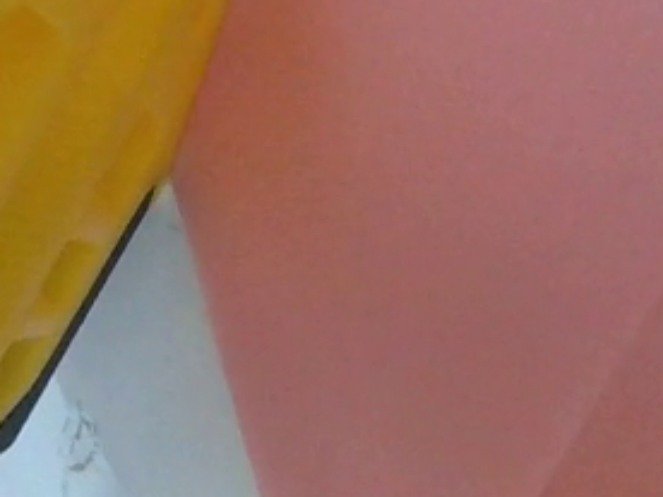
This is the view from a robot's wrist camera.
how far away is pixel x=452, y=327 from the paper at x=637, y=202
2.1 centimetres
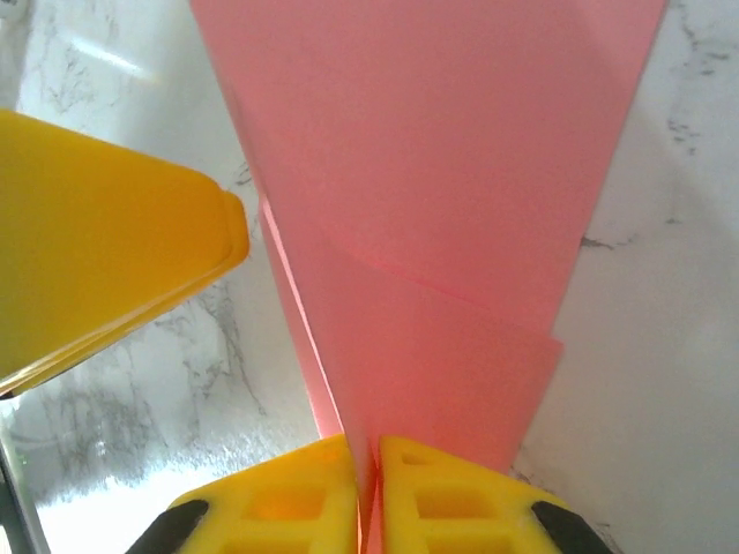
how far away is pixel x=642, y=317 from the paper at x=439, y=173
4.9 centimetres
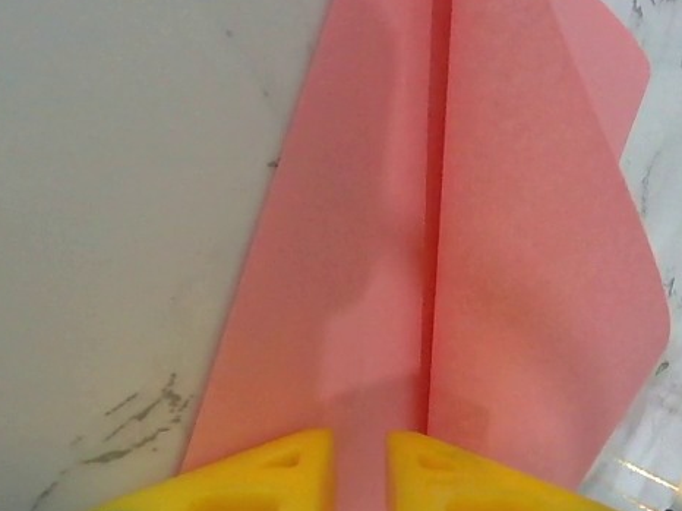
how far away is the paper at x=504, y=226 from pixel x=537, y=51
2.9 centimetres
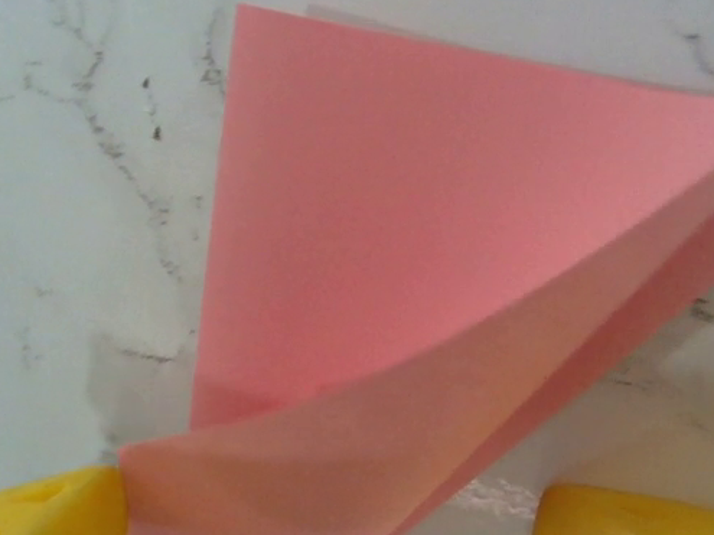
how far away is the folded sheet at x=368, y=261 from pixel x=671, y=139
4.5 centimetres
